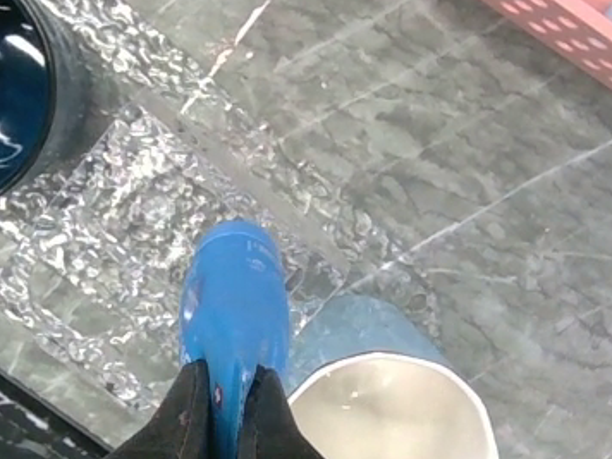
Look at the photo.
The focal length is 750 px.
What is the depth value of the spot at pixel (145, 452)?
9.4 centimeters
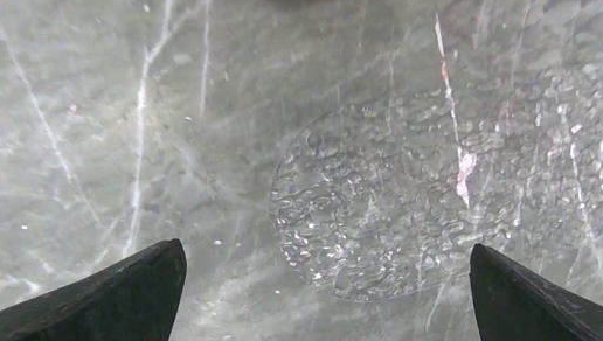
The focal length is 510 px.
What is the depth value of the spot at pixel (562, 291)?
9.7 centimeters
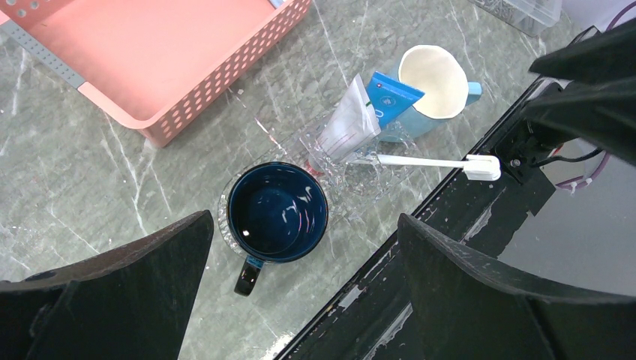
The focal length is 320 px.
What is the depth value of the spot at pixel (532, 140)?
48.0 centimeters
